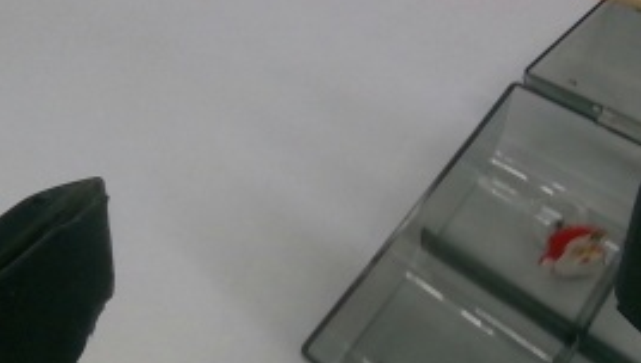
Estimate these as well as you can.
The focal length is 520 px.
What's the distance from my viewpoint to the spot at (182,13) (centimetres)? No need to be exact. 30 cm or so.
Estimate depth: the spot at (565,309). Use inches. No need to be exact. Around 7 in.
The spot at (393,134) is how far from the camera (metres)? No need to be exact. The spot at (393,134) sits about 0.24 m away.
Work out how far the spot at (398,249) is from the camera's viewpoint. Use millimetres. 182 mm from the camera.
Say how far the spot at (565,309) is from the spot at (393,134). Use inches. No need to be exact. They're about 4 in apart.
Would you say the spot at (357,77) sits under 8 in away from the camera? no
